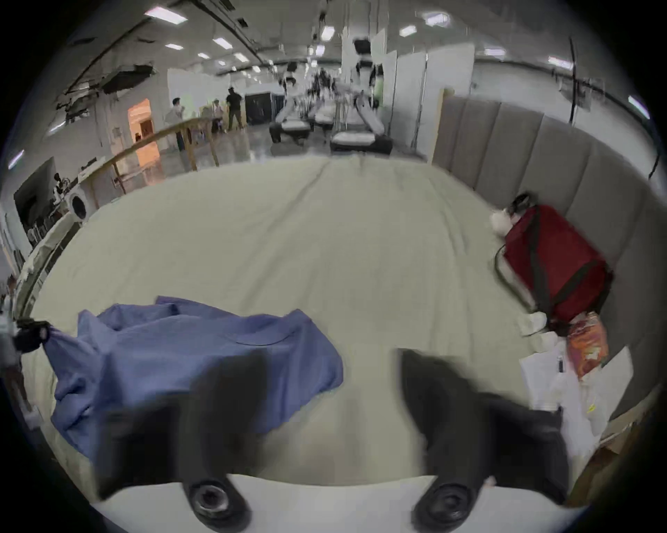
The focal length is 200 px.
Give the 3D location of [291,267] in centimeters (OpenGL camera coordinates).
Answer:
(-5.9, -0.1, -27.0)

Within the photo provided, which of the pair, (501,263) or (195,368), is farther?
(501,263)

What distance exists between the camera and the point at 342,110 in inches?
114.12

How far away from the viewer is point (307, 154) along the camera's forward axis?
2.348 metres

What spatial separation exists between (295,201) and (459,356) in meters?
0.406

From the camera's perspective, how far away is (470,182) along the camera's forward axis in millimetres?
528

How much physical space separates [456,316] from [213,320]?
11.79 inches

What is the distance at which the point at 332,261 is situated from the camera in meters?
0.279

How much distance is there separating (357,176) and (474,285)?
1.401 feet

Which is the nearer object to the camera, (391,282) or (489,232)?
(391,282)

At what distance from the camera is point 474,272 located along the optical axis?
0.266 m

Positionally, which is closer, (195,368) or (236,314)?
(195,368)

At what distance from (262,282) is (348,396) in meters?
0.174

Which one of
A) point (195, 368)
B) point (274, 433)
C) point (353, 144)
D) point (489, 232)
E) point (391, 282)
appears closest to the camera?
point (274, 433)

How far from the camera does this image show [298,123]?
2.760 meters

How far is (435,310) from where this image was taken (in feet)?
0.724

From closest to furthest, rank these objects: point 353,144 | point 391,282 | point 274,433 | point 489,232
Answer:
point 274,433, point 391,282, point 489,232, point 353,144

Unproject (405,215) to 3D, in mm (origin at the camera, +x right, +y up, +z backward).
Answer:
(147, 104, -376)

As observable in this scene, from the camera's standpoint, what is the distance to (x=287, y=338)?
19.1 centimetres

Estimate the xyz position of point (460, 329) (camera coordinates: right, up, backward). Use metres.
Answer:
(0.155, -0.076, -0.200)

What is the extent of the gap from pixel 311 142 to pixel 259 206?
3.235 meters

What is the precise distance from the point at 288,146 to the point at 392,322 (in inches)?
130.91

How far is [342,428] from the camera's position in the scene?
0.134m
